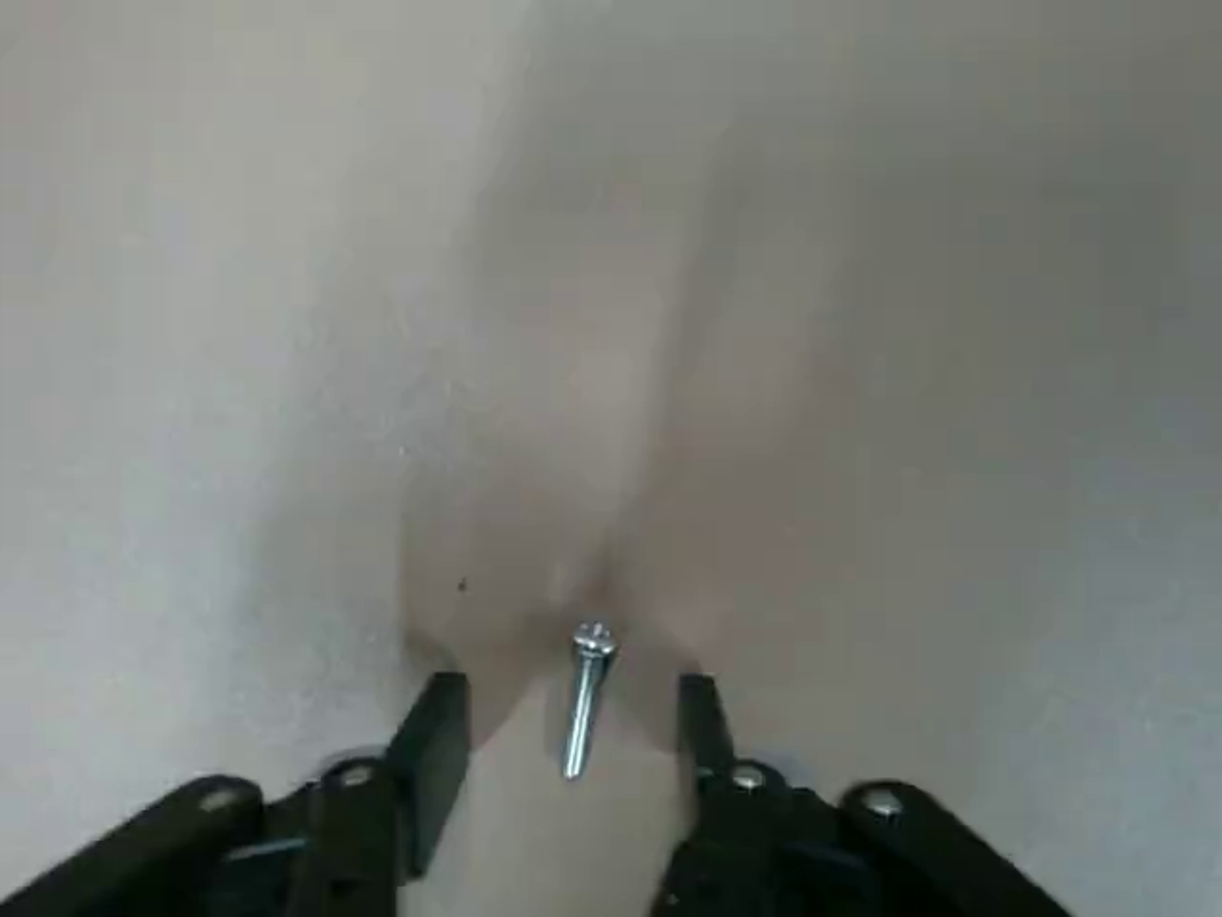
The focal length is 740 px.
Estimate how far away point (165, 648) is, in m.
0.156
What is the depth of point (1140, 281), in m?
0.143
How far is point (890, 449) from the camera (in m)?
0.148
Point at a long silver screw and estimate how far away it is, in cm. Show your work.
Position in the image: (587, 690)
Opposite edges: (583, 772), (597, 621)
Span in the image = sqrt((597 - 583)**2 + (772 - 621)**2) = 152 px
Real span ~ 3.4 cm
Depth = focal length * real span / span in the image = 740 * 3.4 / 152 = 16.6 cm
